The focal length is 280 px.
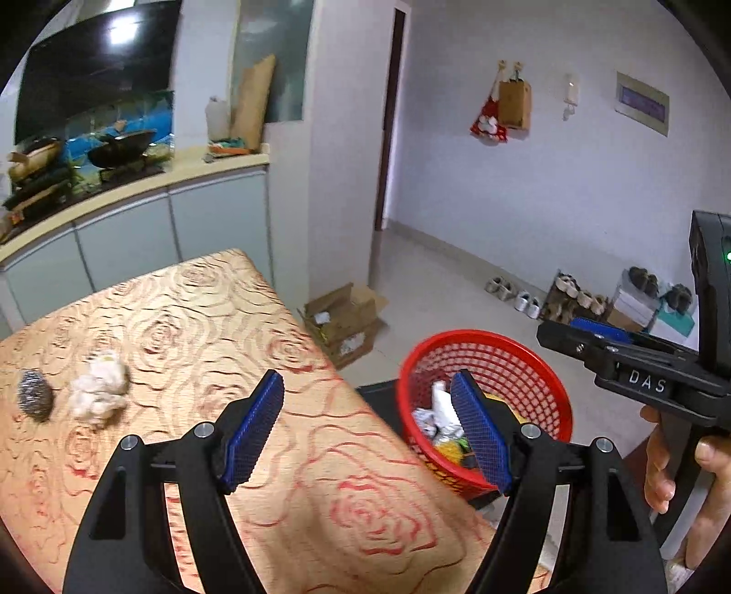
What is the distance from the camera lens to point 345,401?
0.24m

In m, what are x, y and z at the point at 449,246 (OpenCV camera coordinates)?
(0.652, -0.440, 2.094)

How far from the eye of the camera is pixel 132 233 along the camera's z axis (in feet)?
2.16

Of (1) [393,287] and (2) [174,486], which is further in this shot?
(1) [393,287]

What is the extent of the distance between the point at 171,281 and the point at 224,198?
0.63m

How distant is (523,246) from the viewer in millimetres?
1661

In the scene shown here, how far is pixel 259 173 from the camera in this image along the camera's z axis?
0.91 meters

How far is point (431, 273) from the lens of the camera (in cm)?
185.0

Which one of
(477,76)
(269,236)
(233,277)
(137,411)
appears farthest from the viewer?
(477,76)

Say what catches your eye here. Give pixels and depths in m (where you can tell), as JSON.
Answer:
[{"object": "steel scourer", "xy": [34, 400]}, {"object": "white crumpled wad", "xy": [98, 384]}, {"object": "table", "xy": [206, 311], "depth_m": 0.315}]

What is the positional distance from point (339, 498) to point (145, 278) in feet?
1.41

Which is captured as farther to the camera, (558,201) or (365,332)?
(558,201)

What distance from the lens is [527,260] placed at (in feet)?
5.50

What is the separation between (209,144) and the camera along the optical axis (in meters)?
1.11

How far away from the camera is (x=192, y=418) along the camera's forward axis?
19.8cm

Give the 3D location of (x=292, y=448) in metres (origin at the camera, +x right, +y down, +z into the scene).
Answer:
(-0.057, 0.113, 0.194)

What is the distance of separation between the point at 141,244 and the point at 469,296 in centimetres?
170.0

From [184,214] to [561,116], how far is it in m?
1.99
